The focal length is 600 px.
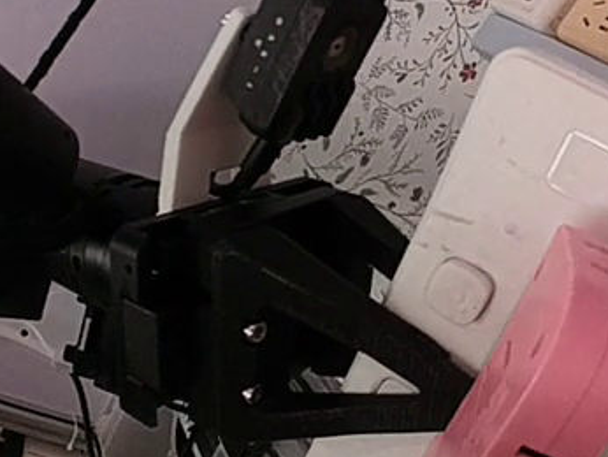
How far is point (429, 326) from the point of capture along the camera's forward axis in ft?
0.51

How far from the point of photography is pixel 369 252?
0.647ft

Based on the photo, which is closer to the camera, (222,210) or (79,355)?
(222,210)

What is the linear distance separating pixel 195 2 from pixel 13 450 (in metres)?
0.61

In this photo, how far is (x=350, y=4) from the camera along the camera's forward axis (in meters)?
0.16

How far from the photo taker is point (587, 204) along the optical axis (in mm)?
125

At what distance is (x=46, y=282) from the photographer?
26.4cm

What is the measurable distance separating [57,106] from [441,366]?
55.5 centimetres

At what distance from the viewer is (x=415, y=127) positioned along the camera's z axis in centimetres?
46.7

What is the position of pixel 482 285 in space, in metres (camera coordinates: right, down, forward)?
(0.043, 0.014, 0.142)

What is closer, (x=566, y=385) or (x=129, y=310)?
(x=566, y=385)

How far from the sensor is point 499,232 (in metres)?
0.14

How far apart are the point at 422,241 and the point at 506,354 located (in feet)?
0.14

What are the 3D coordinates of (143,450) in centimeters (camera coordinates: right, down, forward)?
(-17.7, 24.3, 61.2)

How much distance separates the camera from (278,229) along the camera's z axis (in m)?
0.19

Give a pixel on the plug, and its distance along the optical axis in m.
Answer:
(547,405), 0.086 m

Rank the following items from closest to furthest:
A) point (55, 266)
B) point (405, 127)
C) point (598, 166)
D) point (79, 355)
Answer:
point (598, 166) < point (55, 266) < point (79, 355) < point (405, 127)

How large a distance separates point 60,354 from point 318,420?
0.32m
